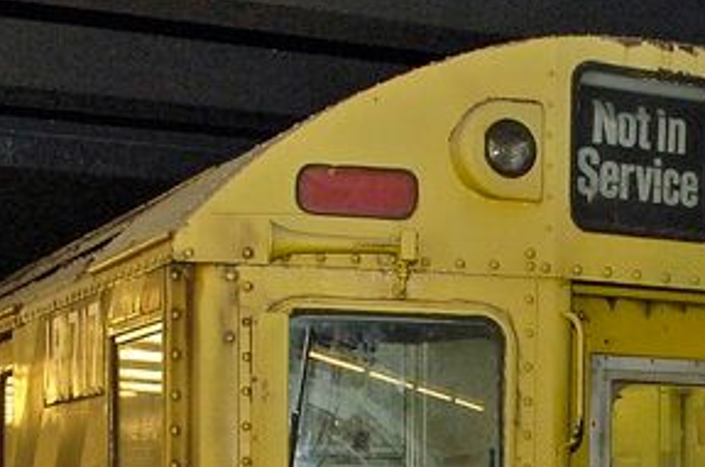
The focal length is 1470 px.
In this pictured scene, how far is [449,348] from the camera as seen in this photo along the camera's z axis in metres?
3.65

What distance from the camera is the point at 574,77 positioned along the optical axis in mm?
3872

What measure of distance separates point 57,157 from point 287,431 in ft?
19.6

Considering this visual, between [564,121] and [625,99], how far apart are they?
21 cm

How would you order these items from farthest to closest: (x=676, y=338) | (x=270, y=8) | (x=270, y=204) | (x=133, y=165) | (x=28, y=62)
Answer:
(x=133, y=165)
(x=28, y=62)
(x=270, y=8)
(x=676, y=338)
(x=270, y=204)

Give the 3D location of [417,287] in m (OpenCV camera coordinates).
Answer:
(0.16, 0.13, 3.59)

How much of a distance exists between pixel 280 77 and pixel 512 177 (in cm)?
470

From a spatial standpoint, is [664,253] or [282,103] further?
[282,103]

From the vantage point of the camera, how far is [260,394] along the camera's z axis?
11.2ft

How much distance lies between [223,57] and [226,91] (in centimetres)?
19

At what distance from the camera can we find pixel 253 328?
11.2 ft

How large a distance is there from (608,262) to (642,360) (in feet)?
1.29

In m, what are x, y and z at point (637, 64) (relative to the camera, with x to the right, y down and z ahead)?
(0.74, -0.44, 3.96)

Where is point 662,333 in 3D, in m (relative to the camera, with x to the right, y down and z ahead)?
(0.85, 0.28, 4.15)

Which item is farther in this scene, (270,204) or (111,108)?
(111,108)

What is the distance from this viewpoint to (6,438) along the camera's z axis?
204 inches

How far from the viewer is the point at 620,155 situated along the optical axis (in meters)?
3.94

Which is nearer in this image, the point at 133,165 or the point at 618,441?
the point at 618,441

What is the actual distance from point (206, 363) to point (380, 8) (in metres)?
3.36

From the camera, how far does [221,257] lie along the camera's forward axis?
135 inches

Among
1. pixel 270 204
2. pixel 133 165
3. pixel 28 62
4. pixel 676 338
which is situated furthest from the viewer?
pixel 133 165

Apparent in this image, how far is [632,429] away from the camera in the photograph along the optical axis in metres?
4.15

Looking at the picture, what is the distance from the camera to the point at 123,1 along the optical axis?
5.98 meters
